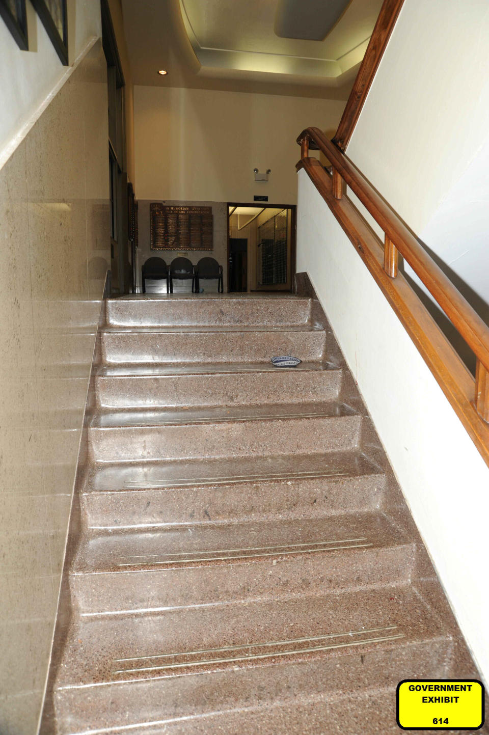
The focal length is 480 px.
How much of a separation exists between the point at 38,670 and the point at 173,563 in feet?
1.58

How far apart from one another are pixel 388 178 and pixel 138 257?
20.1ft

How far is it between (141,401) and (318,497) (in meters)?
0.99

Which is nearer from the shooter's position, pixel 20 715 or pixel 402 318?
pixel 20 715

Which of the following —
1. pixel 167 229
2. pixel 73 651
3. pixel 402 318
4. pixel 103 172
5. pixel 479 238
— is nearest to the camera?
pixel 73 651

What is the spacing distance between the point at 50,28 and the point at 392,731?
232 cm

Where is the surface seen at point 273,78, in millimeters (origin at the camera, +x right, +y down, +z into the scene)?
(454, -4488, 7414)

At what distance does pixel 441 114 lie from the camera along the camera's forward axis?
1897 mm

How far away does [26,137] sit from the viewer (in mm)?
1229

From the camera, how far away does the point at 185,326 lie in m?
2.97

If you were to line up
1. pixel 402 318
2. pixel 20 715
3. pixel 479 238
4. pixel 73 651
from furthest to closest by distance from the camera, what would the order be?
pixel 479 238
pixel 402 318
pixel 73 651
pixel 20 715

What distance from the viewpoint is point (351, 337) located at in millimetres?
2467

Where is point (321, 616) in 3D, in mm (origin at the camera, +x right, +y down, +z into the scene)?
(255, 828, 1592)

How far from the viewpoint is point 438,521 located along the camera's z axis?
166 cm

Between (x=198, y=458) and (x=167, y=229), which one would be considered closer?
(x=198, y=458)

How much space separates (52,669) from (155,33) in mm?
7052

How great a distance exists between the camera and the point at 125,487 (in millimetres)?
1850

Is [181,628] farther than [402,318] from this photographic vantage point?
No

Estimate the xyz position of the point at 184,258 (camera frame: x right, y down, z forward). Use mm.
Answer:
(-952, -1719, 7539)

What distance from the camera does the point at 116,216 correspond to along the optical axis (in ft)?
16.8

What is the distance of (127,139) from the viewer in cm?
666

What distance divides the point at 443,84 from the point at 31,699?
8.00ft

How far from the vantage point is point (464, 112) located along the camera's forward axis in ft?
5.77
